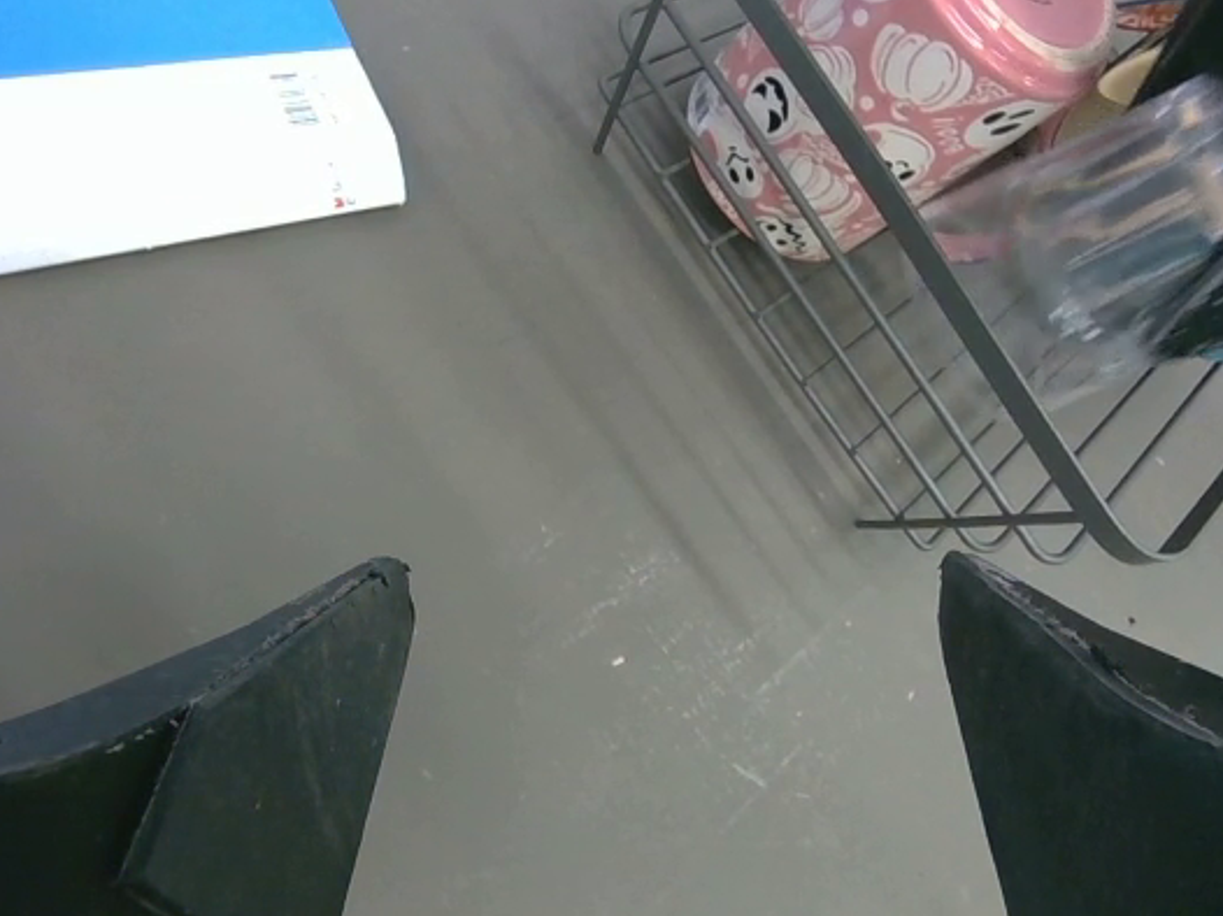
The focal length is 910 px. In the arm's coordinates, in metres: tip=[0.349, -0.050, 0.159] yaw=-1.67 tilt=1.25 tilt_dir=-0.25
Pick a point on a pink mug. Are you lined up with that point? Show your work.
Pink mug: pixel (956, 19)
Where the gripper would land if it went straight down: (482, 672)
Gap right in the image ≈ 0.084 m
Gap up in the image ≈ 0.158 m
Image right, in the arm's axes = (cos(yaw), sin(yaw)) = (cos(-1.67), sin(-1.67)) = (-0.099, -0.995)
Image up, in the arm's axes = (-sin(yaw), cos(yaw)) = (0.995, -0.099)
Move = gap right × image right + gap up × image up = 0.084 × (-0.099, -0.995) + 0.158 × (0.995, -0.099) = (0.149, -0.099) m
New position = tip + move = (0.349, -0.050) + (0.149, -0.099) = (0.498, -0.149) m
Distance to move = √(0.149² + (-0.099)²) = 0.179 m
Lined up (within 0.02 m)? 0.179 ≥ 0.02, so no
